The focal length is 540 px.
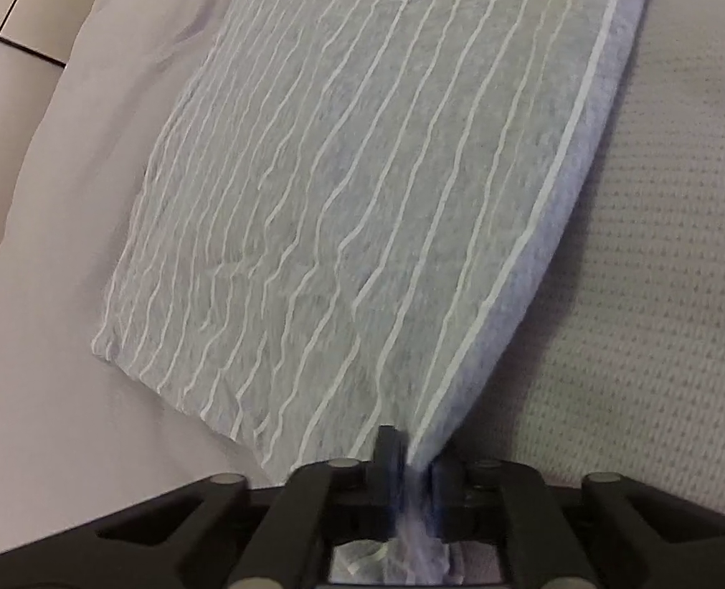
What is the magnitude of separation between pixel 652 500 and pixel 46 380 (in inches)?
19.44

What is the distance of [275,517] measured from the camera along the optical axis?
79mm

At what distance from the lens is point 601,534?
0.073m

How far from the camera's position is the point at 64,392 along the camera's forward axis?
1.292 feet

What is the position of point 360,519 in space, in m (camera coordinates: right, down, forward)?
(-0.001, 0.042, 0.094)

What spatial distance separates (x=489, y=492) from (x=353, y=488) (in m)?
0.027

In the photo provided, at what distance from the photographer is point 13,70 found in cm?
139.8

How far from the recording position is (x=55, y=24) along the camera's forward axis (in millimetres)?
1453

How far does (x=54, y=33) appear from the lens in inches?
57.48

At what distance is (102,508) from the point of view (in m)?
0.323

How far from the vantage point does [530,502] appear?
8.2 cm

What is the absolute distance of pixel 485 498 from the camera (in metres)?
0.095

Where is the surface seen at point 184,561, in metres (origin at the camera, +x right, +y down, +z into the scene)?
(-0.025, 0.035, 0.063)

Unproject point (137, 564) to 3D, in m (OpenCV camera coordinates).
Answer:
(-0.031, 0.035, 0.060)
